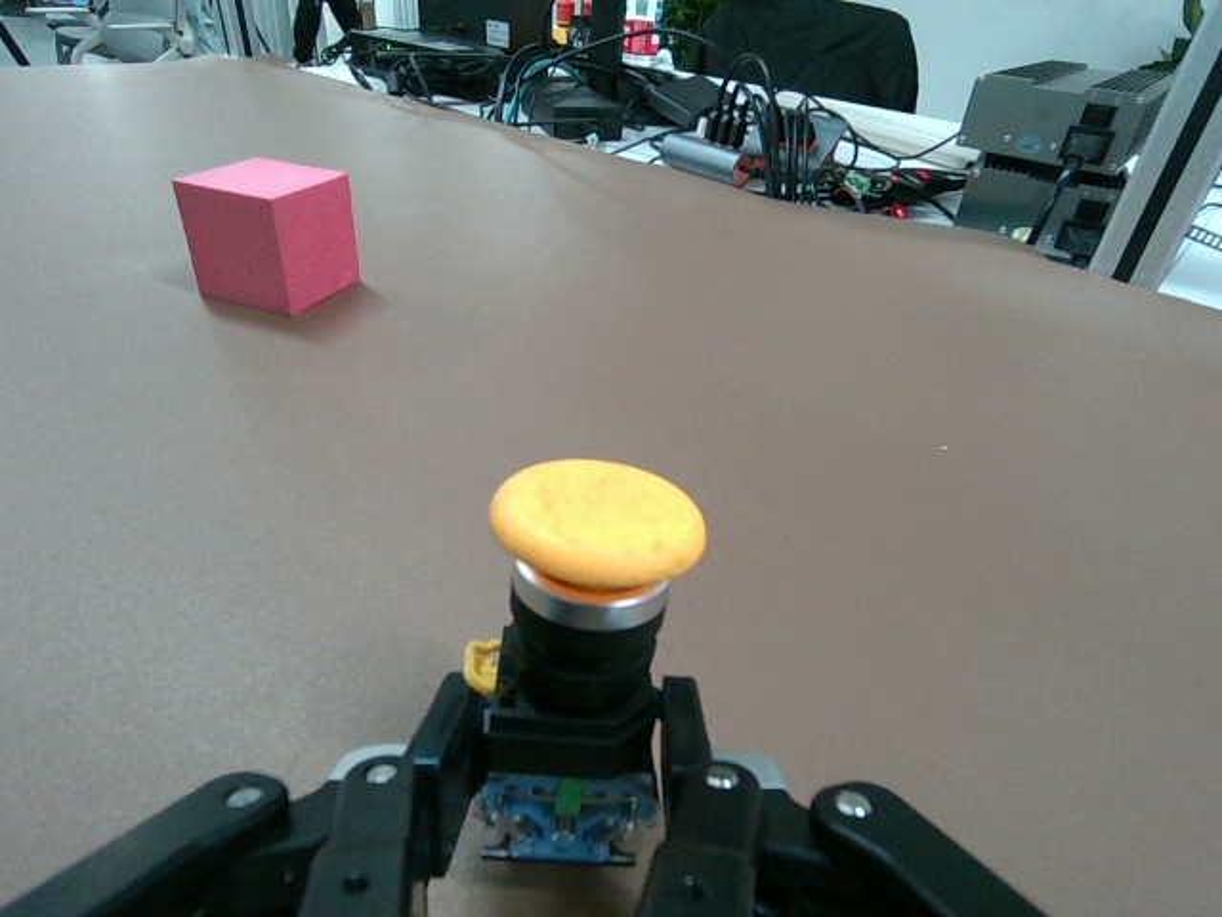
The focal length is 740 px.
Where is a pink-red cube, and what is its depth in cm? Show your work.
Location: (270, 224)
Endpoints: (191, 257), (352, 217)
Size in pixels = sqrt((352 - 191)^2 + (257 - 217)^2) = 166 px
Physical size ≈ 8.2 cm
Distance = focal length * physical size / size in pixels = 740 * 8.2 / 166 = 36.6 cm
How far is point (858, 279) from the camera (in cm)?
48.0
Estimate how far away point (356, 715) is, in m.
0.188
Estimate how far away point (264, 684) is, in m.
0.193
